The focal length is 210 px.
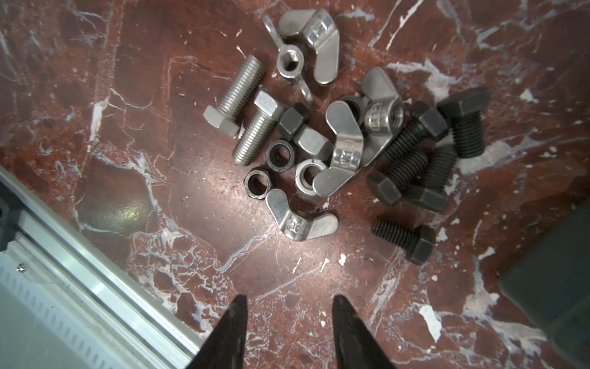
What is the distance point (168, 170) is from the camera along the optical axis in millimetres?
179

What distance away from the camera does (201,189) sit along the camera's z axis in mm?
174

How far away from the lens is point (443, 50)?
0.122 metres

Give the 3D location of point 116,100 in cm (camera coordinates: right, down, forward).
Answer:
(-14.8, -6.8, 17.9)

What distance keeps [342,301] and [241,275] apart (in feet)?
0.382

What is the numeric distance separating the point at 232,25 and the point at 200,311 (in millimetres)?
226

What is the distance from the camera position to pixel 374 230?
0.137m

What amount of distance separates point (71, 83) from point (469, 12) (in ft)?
1.006

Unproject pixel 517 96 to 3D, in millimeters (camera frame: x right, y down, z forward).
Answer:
(131, -47, 118)

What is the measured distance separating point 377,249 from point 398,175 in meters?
0.055

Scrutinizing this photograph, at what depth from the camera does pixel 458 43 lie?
12.0 cm

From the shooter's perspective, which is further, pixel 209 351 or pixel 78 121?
pixel 78 121

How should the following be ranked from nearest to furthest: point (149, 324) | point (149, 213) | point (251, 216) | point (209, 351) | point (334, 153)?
point (209, 351) < point (334, 153) < point (251, 216) < point (149, 213) < point (149, 324)

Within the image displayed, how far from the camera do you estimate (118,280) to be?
213 millimetres

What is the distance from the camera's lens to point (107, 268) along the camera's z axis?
21.4cm

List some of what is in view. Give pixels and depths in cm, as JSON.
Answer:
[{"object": "aluminium rail", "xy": [95, 255], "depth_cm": 21.6}]

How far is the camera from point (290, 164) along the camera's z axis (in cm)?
14.2

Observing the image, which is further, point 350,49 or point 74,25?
point 74,25
